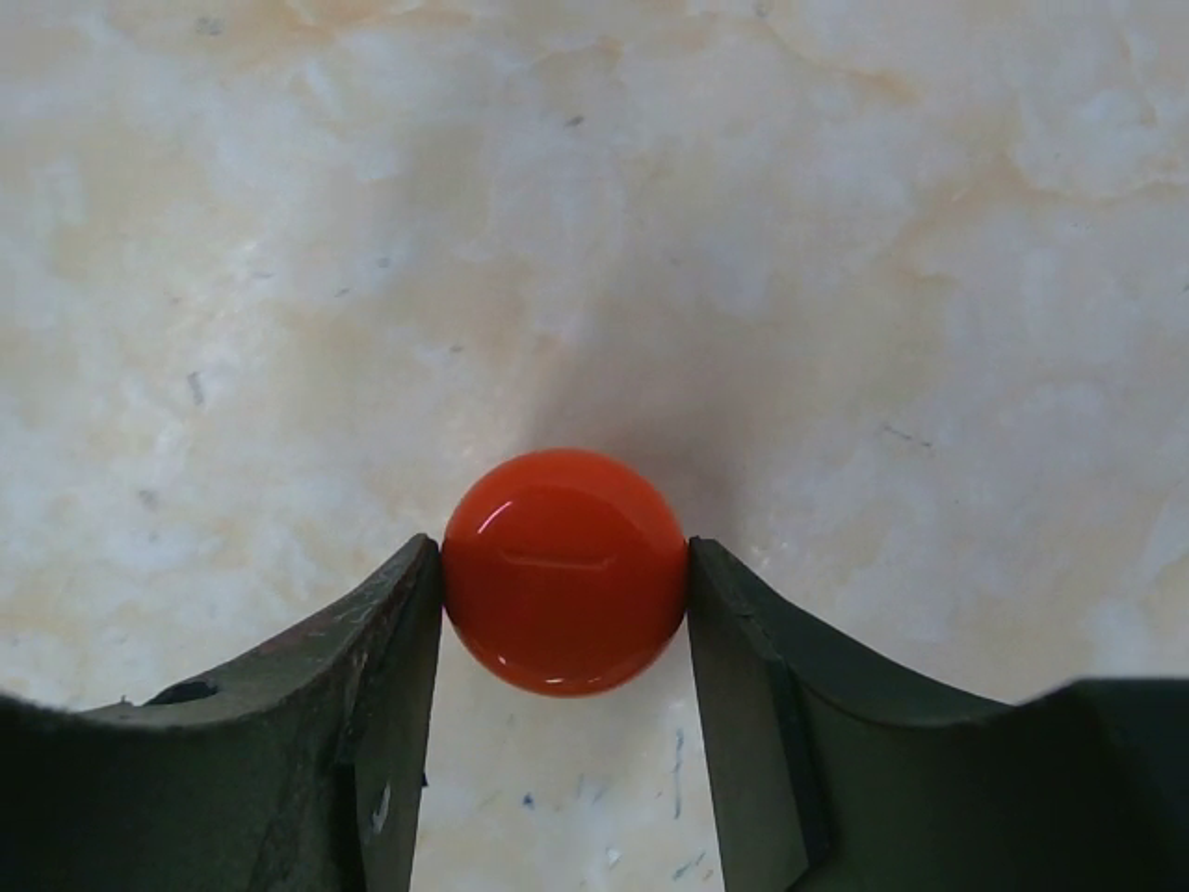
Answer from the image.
**How wide does the hand have to open to take the red disc?
1) 3.1 inches
2) 1.8 inches
3) 1.0 inches**
2)

